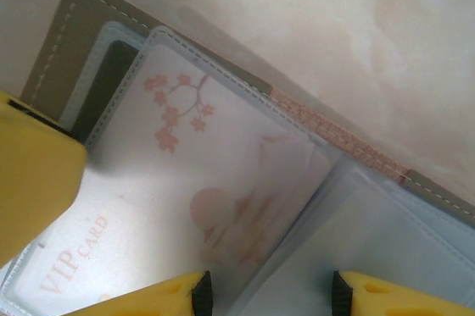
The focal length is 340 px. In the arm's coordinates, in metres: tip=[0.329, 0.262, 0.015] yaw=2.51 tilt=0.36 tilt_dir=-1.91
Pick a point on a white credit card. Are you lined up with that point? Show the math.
White credit card: pixel (186, 167)
Where the gripper would land: (273, 287)
Gap right in the image ≈ -0.026 m
Gap up in the image ≈ 0.033 m
Image right, in the arm's axes = (cos(yaw), sin(yaw)) = (cos(2.51), sin(2.51)) = (-0.807, 0.590)
Image up, in the arm's axes = (-sin(yaw), cos(yaw)) = (-0.590, -0.807)
Move = gap right × image right + gap up × image up = -0.026 × (-0.807, 0.590) + 0.033 × (-0.590, -0.807) = (0.002, -0.042) m
Goal = tip + move = (0.329, 0.262) + (0.002, -0.042) = (0.331, 0.220) m
Distance to move = √(0.002² + (-0.042)²) = 0.042 m
Lined up (within 0.02 m)? 0.042 ≥ 0.02, so no
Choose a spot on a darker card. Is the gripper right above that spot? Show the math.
Darker card: pixel (110, 82)
Where the gripper would land: (273, 287)
Gap right in the image ≈ -0.048 m
Gap up in the image ≈ 0.058 m
Image right, in the arm's axes = (cos(yaw), sin(yaw)) = (cos(2.51), sin(2.51)) = (-0.807, 0.590)
Image up, in the arm's axes = (-sin(yaw), cos(yaw)) = (-0.590, -0.807)
Move = gap right × image right + gap up × image up = -0.048 × (-0.807, 0.590) + 0.058 × (-0.590, -0.807) = (0.005, -0.075) m
Goal = tip + move = (0.329, 0.262) + (0.005, -0.075) = (0.334, 0.187) m
Distance to move = √(0.005² + (-0.075)²) = 0.075 m
Lined up (within 0.02 m)? 0.075 ≥ 0.02, so no
